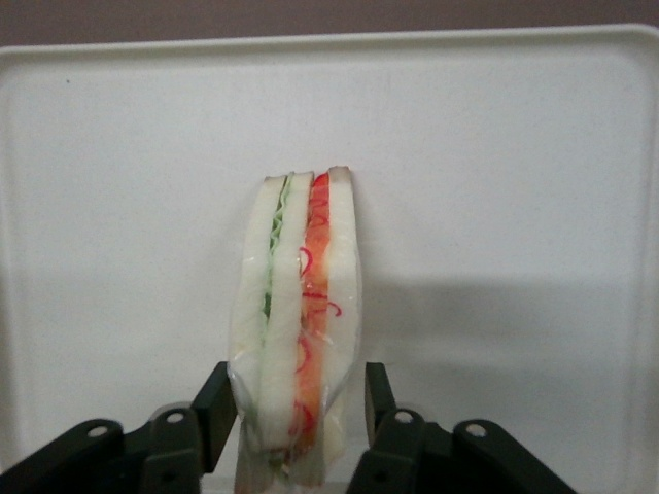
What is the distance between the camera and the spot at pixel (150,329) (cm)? 23.3 centimetres
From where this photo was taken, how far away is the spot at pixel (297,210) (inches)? 6.5 inches
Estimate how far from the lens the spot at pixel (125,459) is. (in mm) 103 millimetres
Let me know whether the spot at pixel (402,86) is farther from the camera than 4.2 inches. yes
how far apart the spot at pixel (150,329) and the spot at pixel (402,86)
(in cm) 19.6 centimetres
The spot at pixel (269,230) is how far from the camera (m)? 0.160 metres
